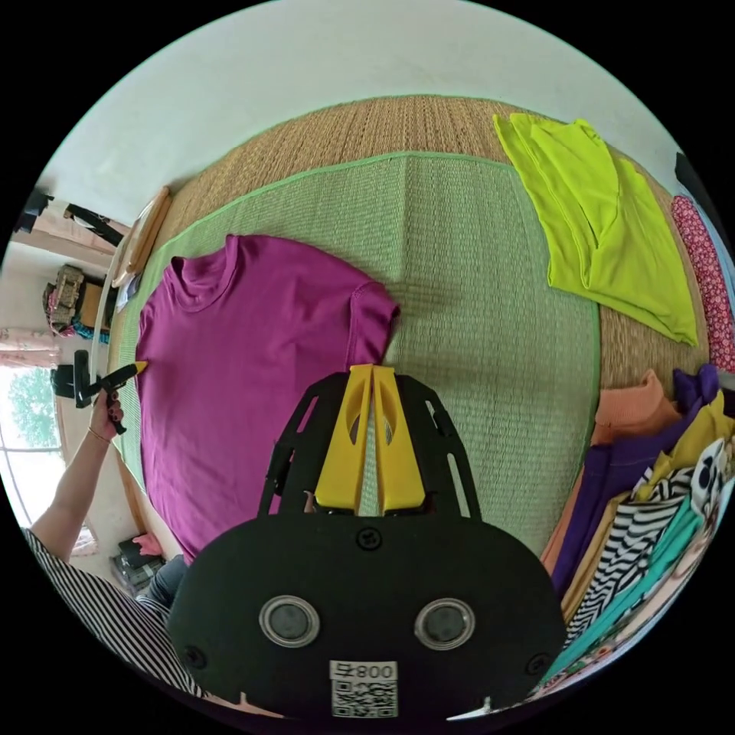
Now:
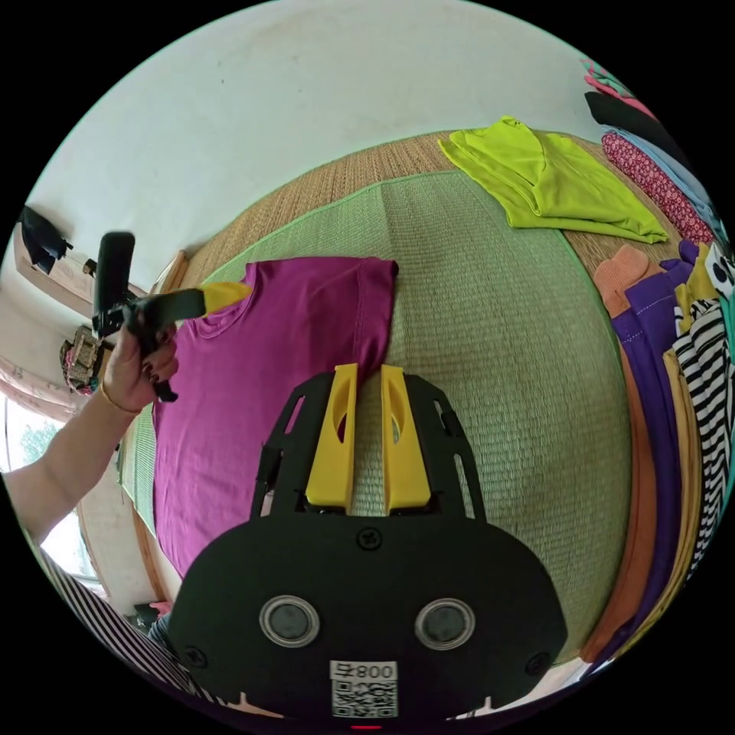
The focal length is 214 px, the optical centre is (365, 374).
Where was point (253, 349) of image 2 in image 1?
[234, 347]
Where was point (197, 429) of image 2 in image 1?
[182, 411]
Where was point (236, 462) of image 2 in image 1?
[221, 455]
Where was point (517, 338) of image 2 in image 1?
[497, 426]
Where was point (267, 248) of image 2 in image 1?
[254, 208]
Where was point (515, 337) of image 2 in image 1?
[496, 426]
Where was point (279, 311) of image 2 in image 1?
[262, 309]
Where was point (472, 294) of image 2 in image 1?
[473, 364]
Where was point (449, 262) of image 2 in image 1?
[462, 311]
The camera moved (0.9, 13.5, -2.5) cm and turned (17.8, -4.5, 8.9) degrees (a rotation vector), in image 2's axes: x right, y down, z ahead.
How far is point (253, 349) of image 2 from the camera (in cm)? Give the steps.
In image 1: (234, 347)
Lens distortion: too large to triangulate
Depth ~ 35.9 cm
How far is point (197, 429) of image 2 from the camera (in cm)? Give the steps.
In image 1: (182, 411)
Lens distortion: too large to triangulate
Depth ~ 37.6 cm
